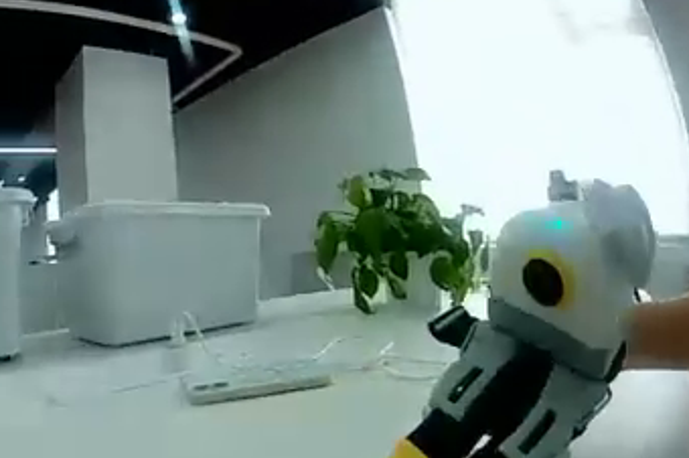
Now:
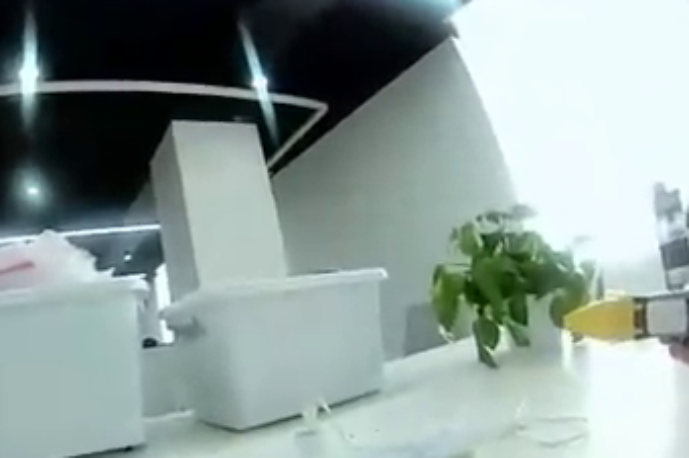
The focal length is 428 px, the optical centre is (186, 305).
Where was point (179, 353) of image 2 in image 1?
[60, 270]
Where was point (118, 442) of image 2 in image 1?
out of view
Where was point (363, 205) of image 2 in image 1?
[263, 151]
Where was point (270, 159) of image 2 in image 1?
[176, 95]
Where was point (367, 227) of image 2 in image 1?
[264, 173]
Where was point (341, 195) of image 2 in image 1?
[242, 139]
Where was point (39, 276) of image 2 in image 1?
out of view
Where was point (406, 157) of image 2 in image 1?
[314, 111]
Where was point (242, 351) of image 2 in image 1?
[119, 269]
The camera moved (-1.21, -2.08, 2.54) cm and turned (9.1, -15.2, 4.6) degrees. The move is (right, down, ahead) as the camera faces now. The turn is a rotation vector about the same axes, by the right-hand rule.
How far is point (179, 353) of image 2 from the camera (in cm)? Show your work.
In image 1: (60, 270)
Lens distortion: small
Without the rotation = (60, 270) rotated by (-9.1, 15.2, -4.6) degrees = (177, 344)
Parallax in y = 344 - 353 = -9 px, too small to triangulate
Depth by eye ≈ 82.3 cm
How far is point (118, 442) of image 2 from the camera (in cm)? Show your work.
In image 1: out of view, so can't triangulate
Depth by eye ≈ 66.3 cm
